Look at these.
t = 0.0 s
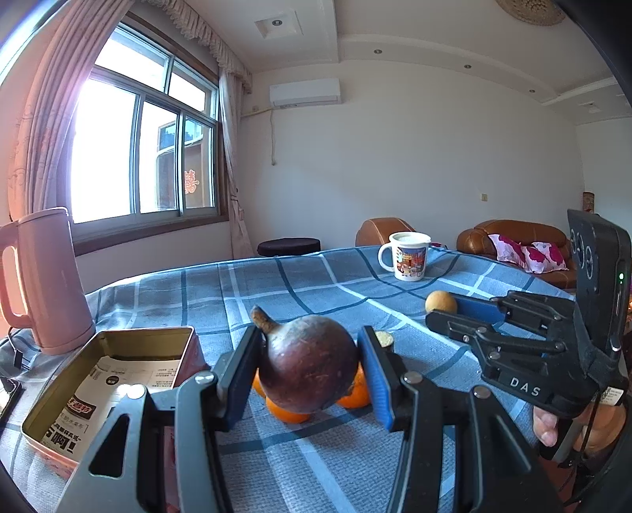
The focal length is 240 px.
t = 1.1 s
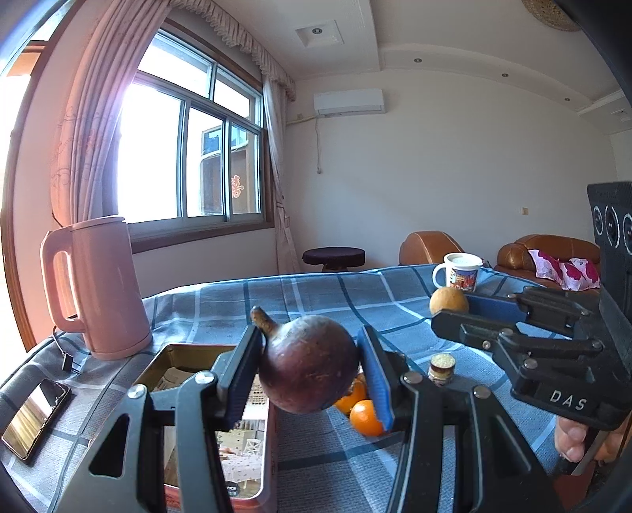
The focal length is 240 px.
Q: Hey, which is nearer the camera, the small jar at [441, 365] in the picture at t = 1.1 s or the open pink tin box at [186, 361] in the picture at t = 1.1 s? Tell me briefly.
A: I'd say the small jar.
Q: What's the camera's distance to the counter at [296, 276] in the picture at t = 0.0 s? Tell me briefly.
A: Somewhere near 0.51 m.
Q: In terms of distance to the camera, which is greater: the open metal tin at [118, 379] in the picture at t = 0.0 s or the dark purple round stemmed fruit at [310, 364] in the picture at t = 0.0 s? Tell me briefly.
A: The open metal tin, it's more distant.
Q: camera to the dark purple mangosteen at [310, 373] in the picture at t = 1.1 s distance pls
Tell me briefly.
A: 0.09 m.
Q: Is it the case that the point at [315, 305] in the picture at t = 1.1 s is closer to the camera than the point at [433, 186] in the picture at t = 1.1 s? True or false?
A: true
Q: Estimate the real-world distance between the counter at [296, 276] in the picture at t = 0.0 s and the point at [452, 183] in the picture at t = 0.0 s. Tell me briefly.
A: 2.61 m
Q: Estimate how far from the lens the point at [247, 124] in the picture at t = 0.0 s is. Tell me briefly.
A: That's 2.37 m.
